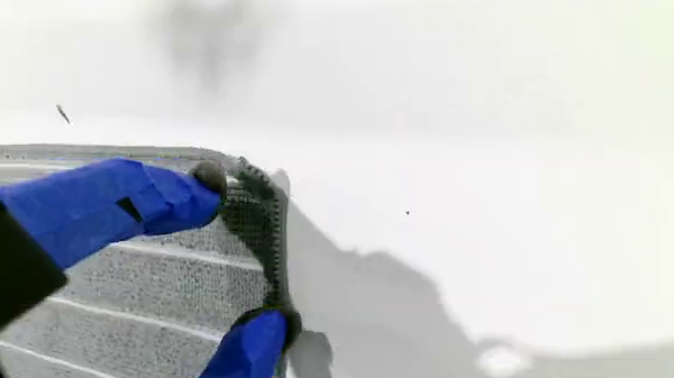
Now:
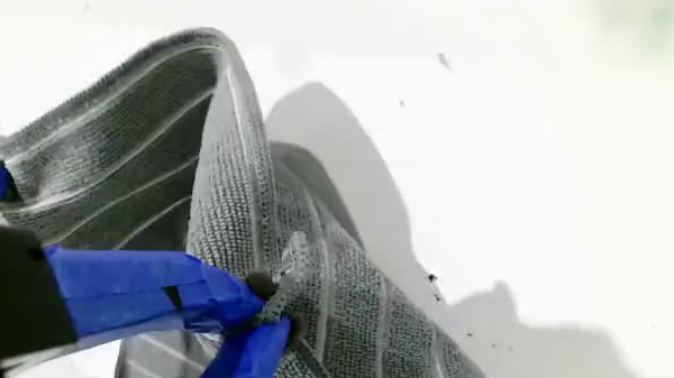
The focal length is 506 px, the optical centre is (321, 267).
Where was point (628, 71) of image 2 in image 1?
[184, 106]
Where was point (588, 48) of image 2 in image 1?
[152, 88]
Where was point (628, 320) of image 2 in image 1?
hidden
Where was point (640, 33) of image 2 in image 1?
[184, 67]
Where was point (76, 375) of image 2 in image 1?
out of view
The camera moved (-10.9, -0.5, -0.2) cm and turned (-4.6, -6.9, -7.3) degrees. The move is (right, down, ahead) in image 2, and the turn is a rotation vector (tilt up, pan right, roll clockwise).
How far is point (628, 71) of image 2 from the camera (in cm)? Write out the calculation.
Same point in image 1: (184, 106)
Lens distortion: small
Without the rotation = (184, 106) rotated by (4.6, 6.9, 7.3) degrees = (268, 52)
Parallax in x = 268 - 628 = -360 px
Pixels from centre = 268 - 321 = -53 px
Depth = (focal length · move right - pixels from centre · move ahead) / parallax = (506 · (-10.9) - (-53) · (-0.2)) / (-360) = (-5515.4 - 10.6) / (-360) = -5526 / (-360) = 15.3 cm
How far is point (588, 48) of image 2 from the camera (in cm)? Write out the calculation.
Same point in image 1: (152, 88)
Lens distortion: small
Without the rotation = (152, 88) rotated by (4.6, 6.9, 7.3) degrees = (239, 31)
Parallax in x = 239 - 588 = -349 px
Pixels from centre = 239 - 321 = -82 px
Depth = (focal length · move right - pixels from centre · move ahead) / parallax = (506 · (-10.9) - (-82) · (-0.2)) / (-349) = (-5515.4 - 16.4) / (-349) = -5531.8 / (-349) = 15.9 cm
